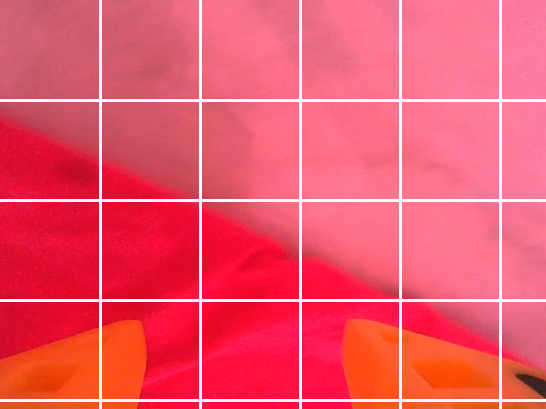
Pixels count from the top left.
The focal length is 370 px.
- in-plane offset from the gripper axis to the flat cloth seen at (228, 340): left 0.2 inches and down 1.3 inches
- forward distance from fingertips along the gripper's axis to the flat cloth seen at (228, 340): 1.2 inches
